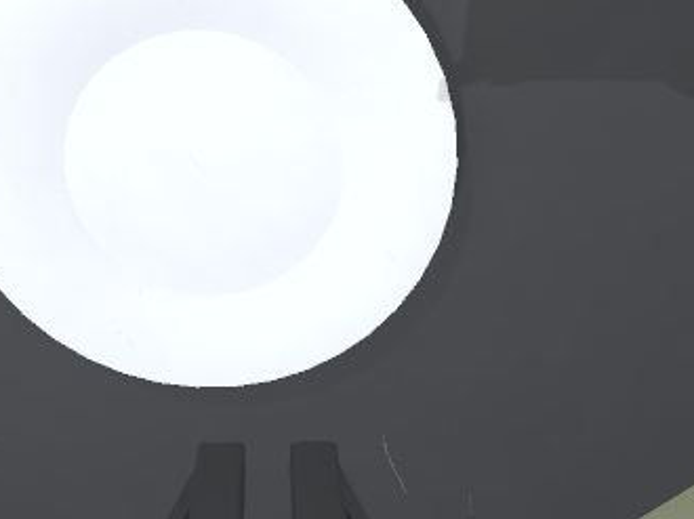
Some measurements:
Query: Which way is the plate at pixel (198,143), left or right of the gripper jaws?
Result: Left
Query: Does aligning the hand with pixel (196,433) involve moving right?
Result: Nope
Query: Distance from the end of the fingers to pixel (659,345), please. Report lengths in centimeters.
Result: Approx. 31.0 cm
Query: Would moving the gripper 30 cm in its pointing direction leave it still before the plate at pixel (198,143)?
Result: Nope
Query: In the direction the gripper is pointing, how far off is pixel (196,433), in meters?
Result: Approx. 0.209 m
